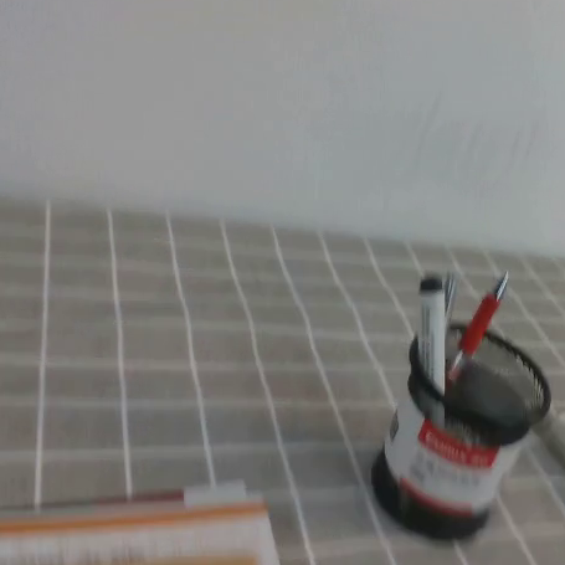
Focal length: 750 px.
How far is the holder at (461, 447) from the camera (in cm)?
47.6
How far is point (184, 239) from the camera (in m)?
0.710
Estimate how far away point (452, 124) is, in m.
0.776
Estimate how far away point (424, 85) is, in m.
0.743
